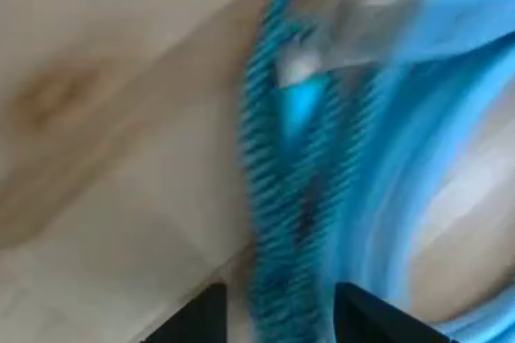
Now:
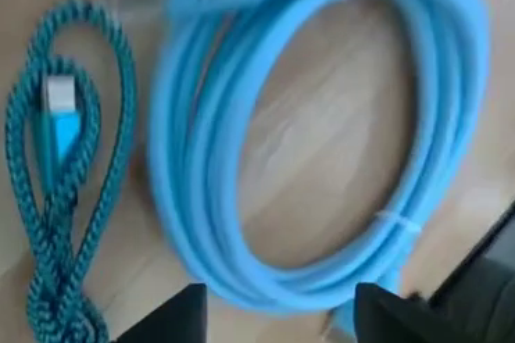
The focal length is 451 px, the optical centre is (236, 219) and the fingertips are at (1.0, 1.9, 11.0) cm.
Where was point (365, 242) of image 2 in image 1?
[504, 309]
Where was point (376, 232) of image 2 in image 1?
out of view
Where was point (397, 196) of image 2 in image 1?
out of view
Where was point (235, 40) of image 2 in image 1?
[424, 92]
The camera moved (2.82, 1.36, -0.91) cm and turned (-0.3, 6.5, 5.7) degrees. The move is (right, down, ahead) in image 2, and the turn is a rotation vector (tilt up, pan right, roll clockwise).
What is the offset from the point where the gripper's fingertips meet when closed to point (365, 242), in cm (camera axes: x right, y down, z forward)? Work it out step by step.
Match in image 1: (504, 309)
Lens distortion: small
Corrected for the turn = (504, 309) rotated by (0.3, -6.5, -5.7) degrees = (446, 278)
Shift in x = 446 - 365 = 81 px
Pixels from centre = 446 - 236 = 210 px
Depth = (focal length * move right - pixels from centre * move ahead) / shift = (451 * 2.82 - 210 * (-0.91)) / 81 = (1271.82 - (-191.1)) / 81 = 1462.92 / 81 = 18.1 cm
Right of the camera = (x - centre x) * depth / focal length = (365 - 236) * 18.1 / 451 = 5.2 cm
Down from the camera = (y - centre y) * depth / focal length = (242 - 219) * 18.1 / 451 = 0.9 cm
Offset = (right, down, depth) - fingertips = (5.2, 0.9, 18.1) - (1.0, 1.9, 11.0) = (4.2, -1.0, 7.1) cm
Between the fingers? no
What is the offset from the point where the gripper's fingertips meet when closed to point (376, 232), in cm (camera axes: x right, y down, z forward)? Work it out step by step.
Match in image 1: out of view, so can't triangulate
Depth by eye ≈ 17.4 cm
Right of the camera = (x - centre x) * depth / focal length = (376 - 236) * 17.4 / 451 = 5.4 cm
Down from the camera = (y - centre y) * depth / focal length = (232 - 219) * 17.4 / 451 = 0.5 cm
Offset = (right, down, depth) - fingertips = (5.4, 0.5, 17.4) - (1.0, 1.9, 11.0) = (4.4, -1.4, 6.4) cm
Between the fingers? no
